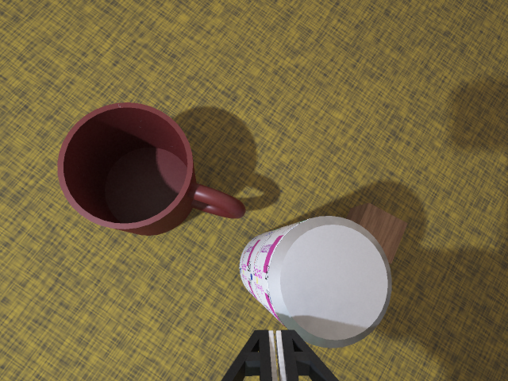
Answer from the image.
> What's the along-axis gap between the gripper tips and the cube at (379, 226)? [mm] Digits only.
126
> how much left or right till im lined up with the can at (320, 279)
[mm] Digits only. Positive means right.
19
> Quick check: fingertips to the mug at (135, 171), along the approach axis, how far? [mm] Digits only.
156
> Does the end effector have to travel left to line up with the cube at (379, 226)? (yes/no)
No
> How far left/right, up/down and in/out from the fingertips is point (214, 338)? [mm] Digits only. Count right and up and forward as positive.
(-35, -106, 97)
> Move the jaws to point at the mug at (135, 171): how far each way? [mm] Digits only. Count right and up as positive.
(-95, 3)
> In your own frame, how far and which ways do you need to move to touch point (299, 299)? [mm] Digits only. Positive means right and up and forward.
(11, 3, 14)
